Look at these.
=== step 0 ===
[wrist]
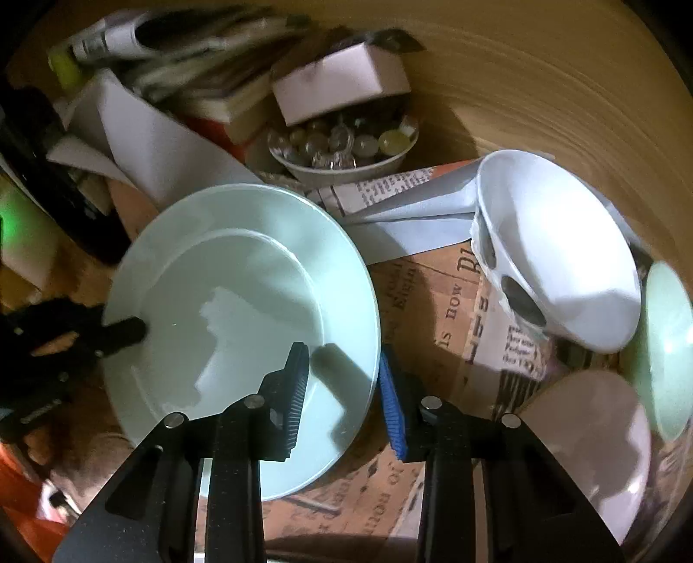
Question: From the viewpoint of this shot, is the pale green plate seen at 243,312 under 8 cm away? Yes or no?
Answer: No.

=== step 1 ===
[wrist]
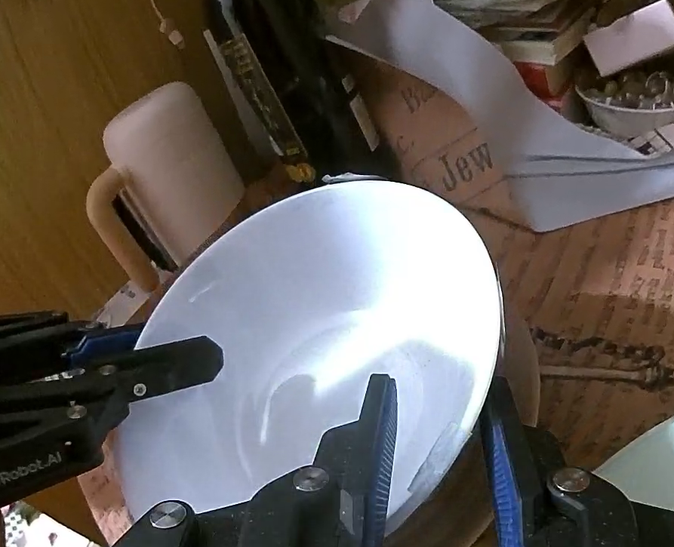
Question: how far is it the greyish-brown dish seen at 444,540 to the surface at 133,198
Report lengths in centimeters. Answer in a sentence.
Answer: It comes to 29.6 cm.

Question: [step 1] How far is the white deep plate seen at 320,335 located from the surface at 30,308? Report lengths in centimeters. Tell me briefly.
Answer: Estimated: 26.9 cm.

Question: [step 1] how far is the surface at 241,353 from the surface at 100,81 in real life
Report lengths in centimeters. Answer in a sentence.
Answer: I get 26.0 cm.

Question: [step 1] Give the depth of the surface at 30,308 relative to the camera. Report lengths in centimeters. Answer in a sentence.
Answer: It's about 31.0 cm away.

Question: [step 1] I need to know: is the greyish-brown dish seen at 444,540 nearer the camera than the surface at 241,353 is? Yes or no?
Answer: Yes.

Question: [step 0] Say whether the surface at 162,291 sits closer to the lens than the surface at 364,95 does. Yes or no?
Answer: No.

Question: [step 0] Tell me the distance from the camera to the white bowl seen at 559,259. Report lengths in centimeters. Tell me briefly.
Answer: Somewhere near 14.5 cm.

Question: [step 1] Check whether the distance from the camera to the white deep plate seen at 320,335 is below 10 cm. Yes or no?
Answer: No.

